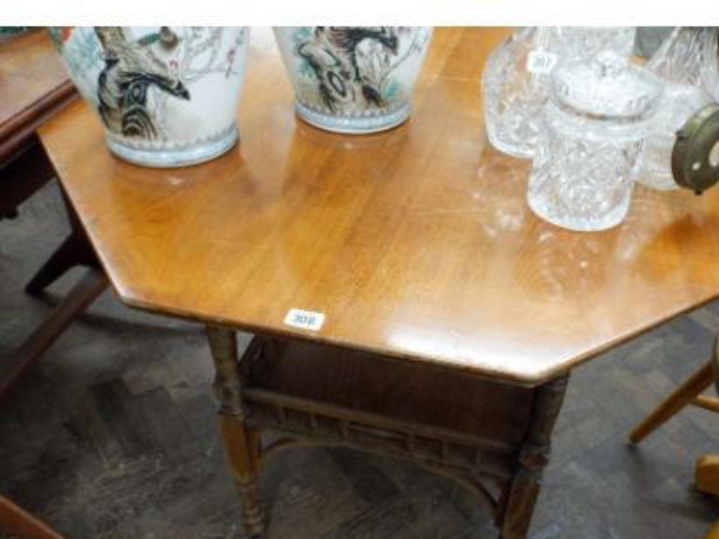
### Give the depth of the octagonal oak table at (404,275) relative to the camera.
I'd say 4.0 ft.

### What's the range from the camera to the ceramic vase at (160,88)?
I'd estimate 4.1 ft.

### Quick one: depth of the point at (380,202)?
4.3 ft, roughly.

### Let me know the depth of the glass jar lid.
Maybe 4.1 ft.

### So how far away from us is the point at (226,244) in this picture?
That's 4.1 ft.

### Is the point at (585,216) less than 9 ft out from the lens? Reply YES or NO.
YES

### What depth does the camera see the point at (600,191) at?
About 4.2 ft.

